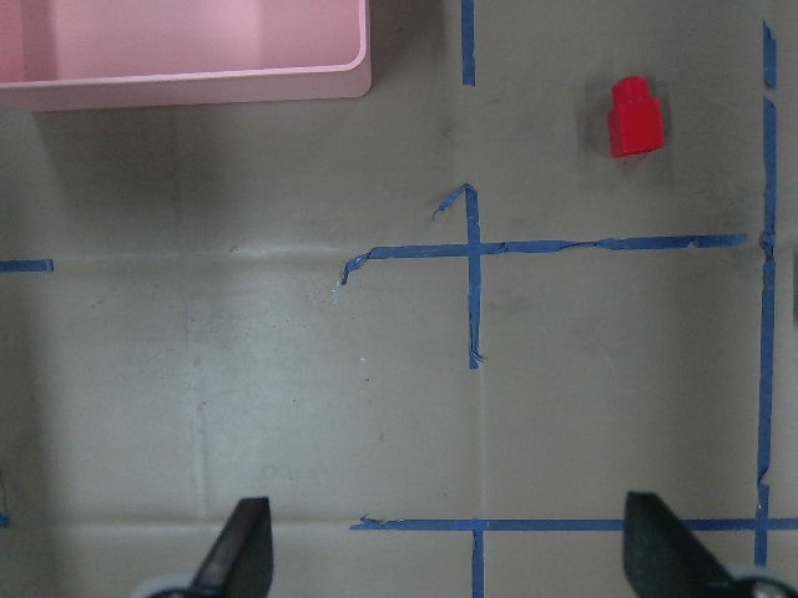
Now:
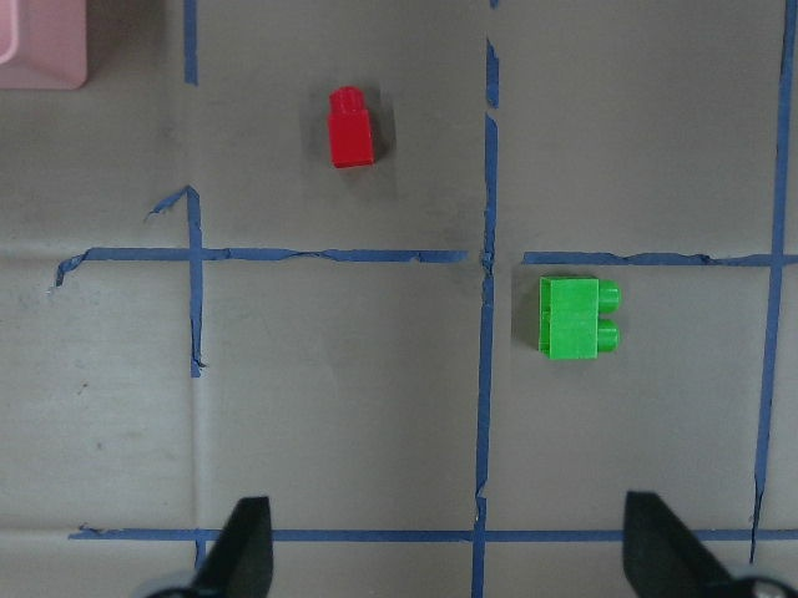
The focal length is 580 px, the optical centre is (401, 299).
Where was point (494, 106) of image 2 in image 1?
[772, 88]
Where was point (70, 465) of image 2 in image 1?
[352, 457]
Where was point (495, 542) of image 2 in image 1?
[778, 530]
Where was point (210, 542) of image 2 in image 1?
[487, 532]
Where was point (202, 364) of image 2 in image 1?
[480, 356]
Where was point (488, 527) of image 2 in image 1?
[770, 515]
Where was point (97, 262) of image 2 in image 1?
[379, 260]
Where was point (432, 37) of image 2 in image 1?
[707, 24]
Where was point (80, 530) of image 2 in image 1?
[361, 520]
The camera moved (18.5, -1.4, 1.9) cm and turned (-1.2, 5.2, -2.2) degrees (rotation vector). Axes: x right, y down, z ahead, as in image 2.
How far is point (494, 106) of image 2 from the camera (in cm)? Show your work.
Match in image 1: (772, 88)
Lens distortion: small
With the camera's turn undone = (772, 88) rotated by (1.2, -5.2, 2.2) degrees = (712, 98)
Disparity in x = 712 − 494 = 218 px
Pixels from centre = 712 − 401 = 311 px
Depth = (focal length × move right − pixels from centre × move ahead) ÷ disparity = (580 × 18.5 − 311 × 1.9) ÷ 218 = (10730 − 590.9) ÷ 218 = 10139.1 ÷ 218 = 46.5 cm
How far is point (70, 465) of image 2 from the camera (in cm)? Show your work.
Match in image 1: (352, 457)
Lens distortion: small
With the camera's turn undone = (352, 457) rotated by (1.2, -5.2, 2.2) degrees = (293, 443)
Disparity in x = 293 − 70 = 223 px
Pixels from centre = 293 − 401 = -108 px
Depth = (focal length × move right − pixels from centre × move ahead) ÷ disparity = (580 × 18.5 − (-108) × 1.9) ÷ 223 = (10730 − (-205.2)) ÷ 223 = 10935.2 ÷ 223 = 49.0 cm
